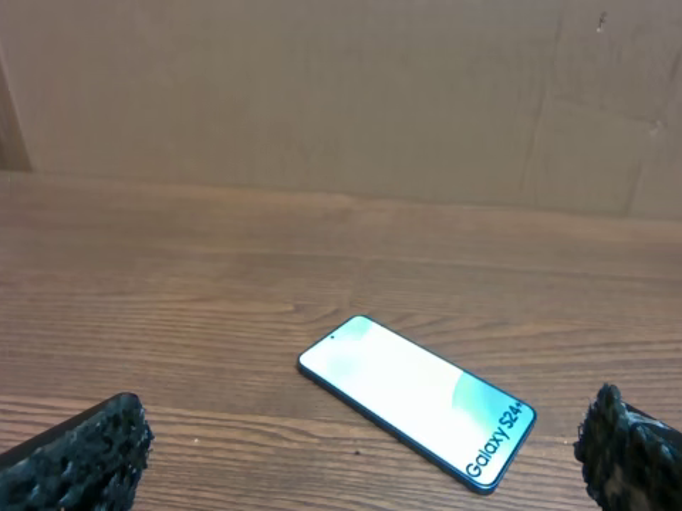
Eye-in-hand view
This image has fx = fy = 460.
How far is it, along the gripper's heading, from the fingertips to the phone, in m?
0.149 m
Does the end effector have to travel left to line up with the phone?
no
